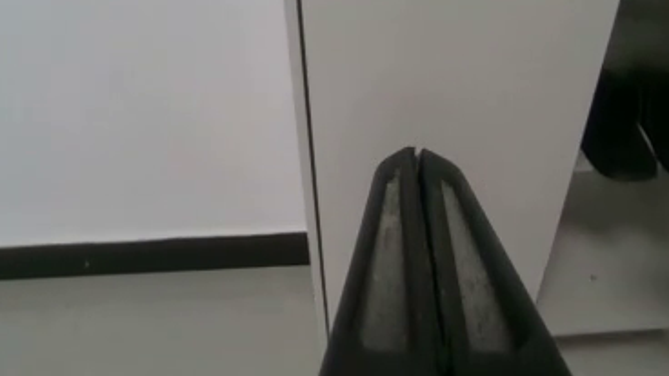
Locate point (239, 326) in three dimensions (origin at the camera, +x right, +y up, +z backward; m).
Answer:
(-0.139, -0.203, -0.884)

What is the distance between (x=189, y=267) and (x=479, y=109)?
62.0cm

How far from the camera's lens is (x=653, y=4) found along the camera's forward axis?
27.70 inches

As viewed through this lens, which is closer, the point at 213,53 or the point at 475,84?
the point at 475,84

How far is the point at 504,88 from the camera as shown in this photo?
463 millimetres

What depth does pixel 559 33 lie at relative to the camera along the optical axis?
0.44 m

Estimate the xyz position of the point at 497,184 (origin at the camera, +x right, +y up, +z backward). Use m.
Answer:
(0.145, 0.003, -0.528)

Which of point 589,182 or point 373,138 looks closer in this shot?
point 373,138

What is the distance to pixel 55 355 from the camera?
0.86m

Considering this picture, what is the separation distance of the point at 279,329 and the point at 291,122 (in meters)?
0.30

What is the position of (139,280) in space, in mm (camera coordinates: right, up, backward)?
(-306, -145, -954)

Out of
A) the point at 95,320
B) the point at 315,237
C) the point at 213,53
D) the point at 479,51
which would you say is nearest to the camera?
the point at 479,51

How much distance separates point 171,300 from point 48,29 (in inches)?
16.59

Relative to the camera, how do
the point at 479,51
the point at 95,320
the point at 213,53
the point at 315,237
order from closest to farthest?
1. the point at 479,51
2. the point at 315,237
3. the point at 213,53
4. the point at 95,320

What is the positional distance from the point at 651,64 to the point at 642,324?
12.89 inches

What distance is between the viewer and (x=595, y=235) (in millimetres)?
801

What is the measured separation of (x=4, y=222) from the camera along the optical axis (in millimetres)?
900

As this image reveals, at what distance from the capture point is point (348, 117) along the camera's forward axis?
470 mm

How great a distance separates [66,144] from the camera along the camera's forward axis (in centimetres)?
81.2

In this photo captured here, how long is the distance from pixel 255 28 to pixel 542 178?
37.8 centimetres

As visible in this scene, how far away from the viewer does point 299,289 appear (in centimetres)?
92.6

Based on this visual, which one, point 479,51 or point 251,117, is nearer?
point 479,51

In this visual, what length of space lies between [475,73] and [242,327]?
572 mm
